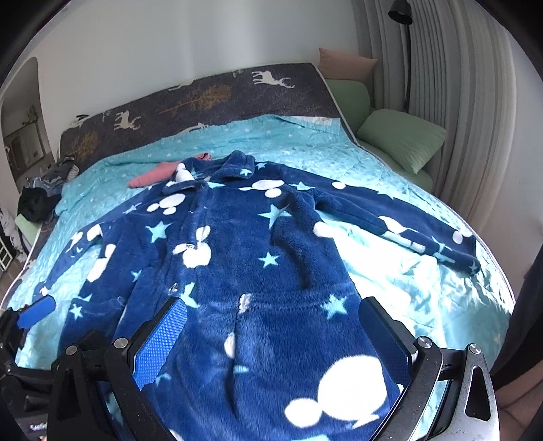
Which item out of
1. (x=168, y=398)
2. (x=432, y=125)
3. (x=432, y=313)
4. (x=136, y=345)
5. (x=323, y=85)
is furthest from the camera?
(x=323, y=85)

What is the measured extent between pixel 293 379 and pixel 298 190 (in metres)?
0.279

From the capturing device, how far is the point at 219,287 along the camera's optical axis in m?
0.220

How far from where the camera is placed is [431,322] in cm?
17.4

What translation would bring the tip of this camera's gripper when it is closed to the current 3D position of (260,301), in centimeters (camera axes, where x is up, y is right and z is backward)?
(-2.7, -1.3, -6.7)

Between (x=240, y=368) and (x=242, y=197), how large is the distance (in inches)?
10.65

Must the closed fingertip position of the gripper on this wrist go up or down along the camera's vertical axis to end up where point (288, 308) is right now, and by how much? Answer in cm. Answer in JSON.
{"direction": "down", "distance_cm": 3.1}

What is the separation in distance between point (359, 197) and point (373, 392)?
31.7 cm

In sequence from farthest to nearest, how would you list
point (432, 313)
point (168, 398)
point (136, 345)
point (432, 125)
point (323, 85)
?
1. point (323, 85)
2. point (432, 125)
3. point (432, 313)
4. point (168, 398)
5. point (136, 345)

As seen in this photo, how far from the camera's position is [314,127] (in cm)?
88.6

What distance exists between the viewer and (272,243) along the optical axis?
270 millimetres

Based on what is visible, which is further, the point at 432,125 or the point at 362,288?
the point at 432,125

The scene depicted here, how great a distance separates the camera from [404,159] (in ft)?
2.379

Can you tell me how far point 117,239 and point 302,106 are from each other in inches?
41.41

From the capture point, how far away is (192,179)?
40.5cm

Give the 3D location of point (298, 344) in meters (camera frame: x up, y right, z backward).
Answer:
(-0.091, 0.021, -0.160)

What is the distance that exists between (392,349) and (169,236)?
0.305 metres

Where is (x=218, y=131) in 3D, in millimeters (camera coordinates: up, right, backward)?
(480, -250, -848)

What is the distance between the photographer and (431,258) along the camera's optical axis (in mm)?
260

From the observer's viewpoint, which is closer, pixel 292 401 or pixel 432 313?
pixel 292 401

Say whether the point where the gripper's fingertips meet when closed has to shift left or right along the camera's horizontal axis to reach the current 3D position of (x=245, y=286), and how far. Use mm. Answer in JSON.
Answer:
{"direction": "left", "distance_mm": 31}

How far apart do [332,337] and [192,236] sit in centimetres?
21.9

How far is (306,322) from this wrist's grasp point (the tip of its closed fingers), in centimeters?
6.7

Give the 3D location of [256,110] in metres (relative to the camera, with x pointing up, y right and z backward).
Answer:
(0.655, -0.088, -0.947)

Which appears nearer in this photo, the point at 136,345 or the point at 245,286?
the point at 136,345

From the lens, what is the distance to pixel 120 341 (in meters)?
0.060

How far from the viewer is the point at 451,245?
0.278 m
